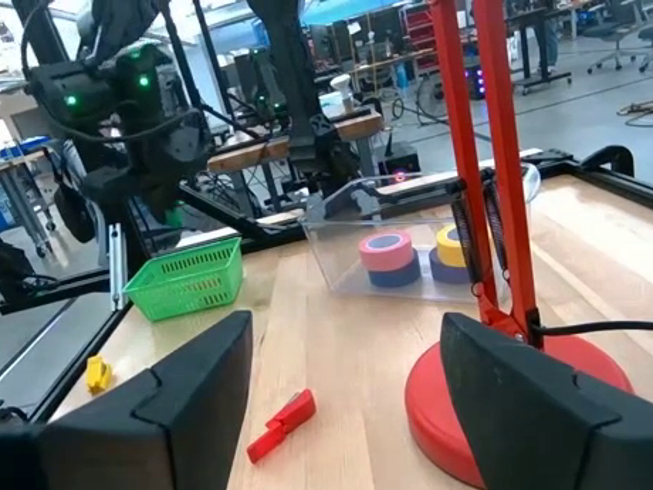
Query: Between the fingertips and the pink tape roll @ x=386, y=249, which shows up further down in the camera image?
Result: The fingertips
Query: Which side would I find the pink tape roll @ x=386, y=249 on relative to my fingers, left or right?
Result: Right
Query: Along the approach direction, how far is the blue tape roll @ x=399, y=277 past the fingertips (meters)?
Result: 0.359 meters
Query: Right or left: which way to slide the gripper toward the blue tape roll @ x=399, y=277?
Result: Right
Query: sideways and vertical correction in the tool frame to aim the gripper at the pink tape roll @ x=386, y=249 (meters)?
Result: Right 0.070 meters and down 0.107 meters
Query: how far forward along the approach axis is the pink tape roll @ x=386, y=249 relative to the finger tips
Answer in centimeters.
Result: 35.2 centimeters
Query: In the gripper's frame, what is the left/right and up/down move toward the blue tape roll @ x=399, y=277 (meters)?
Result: Right 0.087 meters and down 0.142 meters
